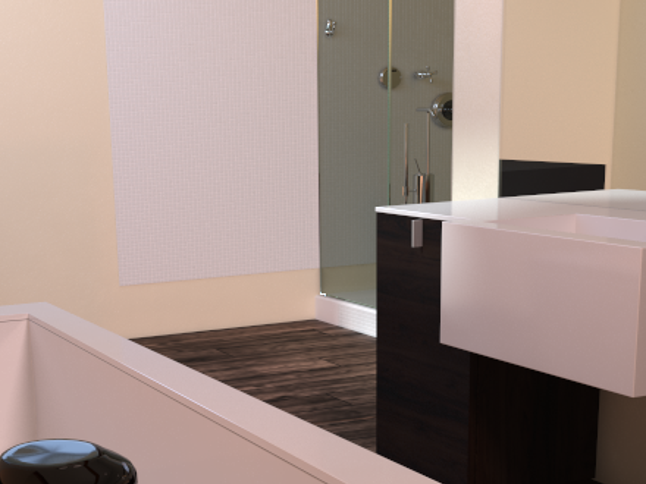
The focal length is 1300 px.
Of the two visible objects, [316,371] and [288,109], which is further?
[288,109]

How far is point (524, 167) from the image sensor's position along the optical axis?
335cm

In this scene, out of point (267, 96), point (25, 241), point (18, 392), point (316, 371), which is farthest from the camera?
point (267, 96)

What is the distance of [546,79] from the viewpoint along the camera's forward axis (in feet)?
10.7

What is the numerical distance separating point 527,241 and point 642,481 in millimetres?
784

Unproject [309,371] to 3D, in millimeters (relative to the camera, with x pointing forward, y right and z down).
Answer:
(5395, -56, 535)

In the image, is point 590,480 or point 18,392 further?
point 590,480

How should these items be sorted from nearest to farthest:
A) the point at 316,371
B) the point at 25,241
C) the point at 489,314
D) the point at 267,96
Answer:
the point at 489,314 → the point at 316,371 → the point at 25,241 → the point at 267,96

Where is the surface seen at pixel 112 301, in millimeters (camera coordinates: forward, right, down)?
(6147, -998, 275)

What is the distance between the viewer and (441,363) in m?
3.06

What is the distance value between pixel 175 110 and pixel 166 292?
858 mm

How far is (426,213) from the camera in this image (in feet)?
10.1

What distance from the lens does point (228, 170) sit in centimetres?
636

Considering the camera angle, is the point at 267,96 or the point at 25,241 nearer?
the point at 25,241

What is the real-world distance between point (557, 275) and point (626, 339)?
0.22 metres

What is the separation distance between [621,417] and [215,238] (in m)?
3.50

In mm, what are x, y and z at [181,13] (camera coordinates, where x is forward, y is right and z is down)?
(6178, -662, -1050)

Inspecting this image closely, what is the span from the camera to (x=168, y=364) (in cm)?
236

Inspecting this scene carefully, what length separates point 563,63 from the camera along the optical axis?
10.5 ft

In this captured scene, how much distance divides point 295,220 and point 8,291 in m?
1.50

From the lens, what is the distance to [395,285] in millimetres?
3221

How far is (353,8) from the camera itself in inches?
244

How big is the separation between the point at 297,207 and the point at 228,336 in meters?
0.77
